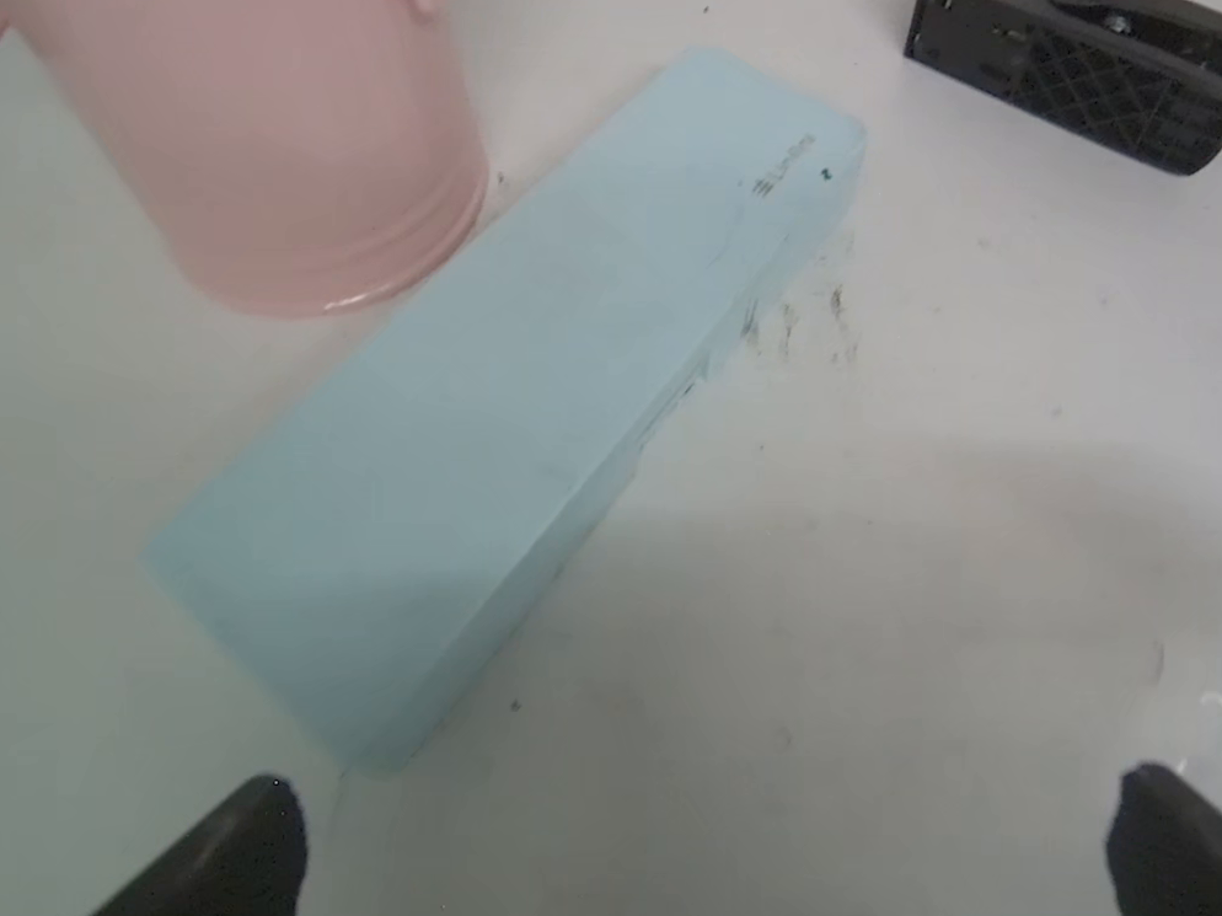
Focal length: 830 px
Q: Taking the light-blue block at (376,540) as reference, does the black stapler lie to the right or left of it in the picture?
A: Right.
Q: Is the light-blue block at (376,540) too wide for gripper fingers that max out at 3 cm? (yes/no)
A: Yes.
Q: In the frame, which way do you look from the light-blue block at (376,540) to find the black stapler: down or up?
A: Up.
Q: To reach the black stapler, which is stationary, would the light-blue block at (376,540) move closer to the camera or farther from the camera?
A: Farther.
